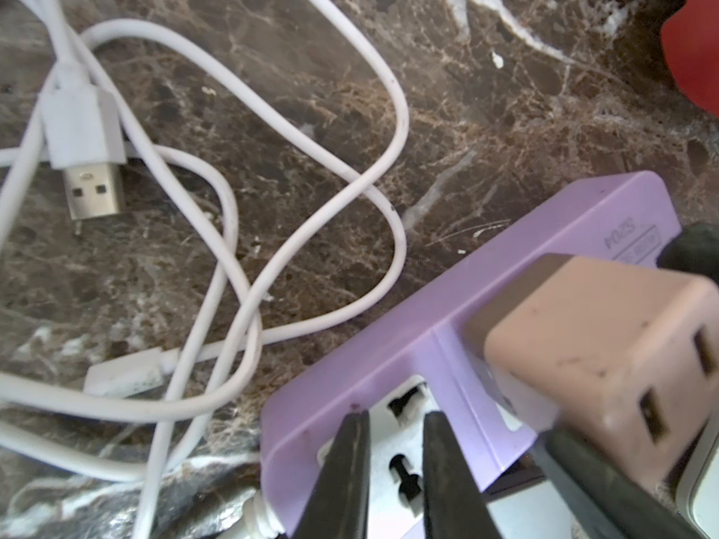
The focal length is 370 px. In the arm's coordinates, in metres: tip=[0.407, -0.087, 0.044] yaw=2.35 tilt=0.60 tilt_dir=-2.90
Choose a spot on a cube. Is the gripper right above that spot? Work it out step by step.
Cube: at (607, 352)
Spot straight below the gripper: (387, 423)
Offset right in the image ≈ 0.028 m
Offset up in the image ≈ 0.027 m
Image right, in the arm's axes = (cos(yaw), sin(yaw)) = (cos(2.35), sin(2.35)) = (-0.703, 0.711)
Image up, in the arm's axes = (-sin(yaw), cos(yaw)) = (-0.711, -0.703)
Move = offset right × image right + offset up × image up = 0.028 × (-0.703, 0.711) + 0.027 × (-0.711, -0.703) = (-0.039, 0.001) m
Target = tip + move = (0.407, -0.087) + (-0.039, 0.001) = (0.368, -0.086) m
Distance to move = √((-0.039)² + 0.001²) = 0.039 m
Lined up (within 0.02 m)? 0.039 ≥ 0.02, so no
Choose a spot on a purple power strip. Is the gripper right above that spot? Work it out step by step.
Purple power strip: at (441, 306)
Spot straight below the gripper: (387, 423)
Offset right in the image ≈ 0.020 m
Offset up in the image ≈ 0.027 m
Image right, in the arm's axes = (cos(yaw), sin(yaw)) = (cos(2.35), sin(2.35)) = (-0.703, 0.711)
Image up, in the arm's axes = (-sin(yaw), cos(yaw)) = (-0.711, -0.703)
Move = offset right × image right + offset up × image up = 0.020 × (-0.703, 0.711) + 0.027 × (-0.711, -0.703) = (-0.033, -0.005) m
Target = tip + move = (0.407, -0.087) + (-0.033, -0.005) = (0.374, -0.092) m
Distance to move = √((-0.033)² + (-0.005)²) = 0.033 m
Lined up (within 0.02 m)? 0.033 ≥ 0.02, so no
